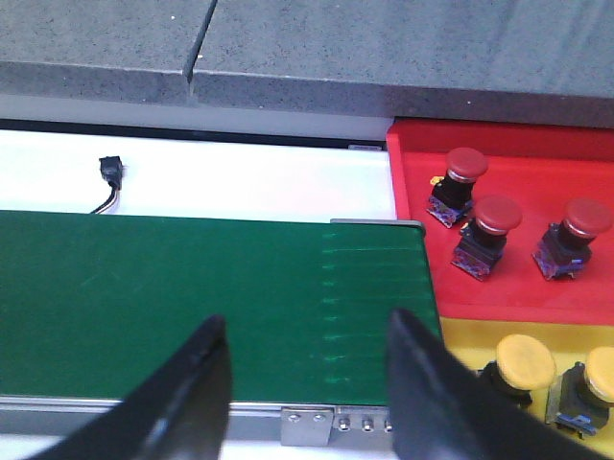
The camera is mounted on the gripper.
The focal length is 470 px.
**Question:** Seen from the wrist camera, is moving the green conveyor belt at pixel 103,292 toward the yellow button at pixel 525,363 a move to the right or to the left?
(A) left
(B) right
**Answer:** B

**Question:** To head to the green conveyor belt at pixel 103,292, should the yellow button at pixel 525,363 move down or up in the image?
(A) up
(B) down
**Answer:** A

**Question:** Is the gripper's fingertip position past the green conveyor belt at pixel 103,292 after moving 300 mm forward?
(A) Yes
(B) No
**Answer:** A

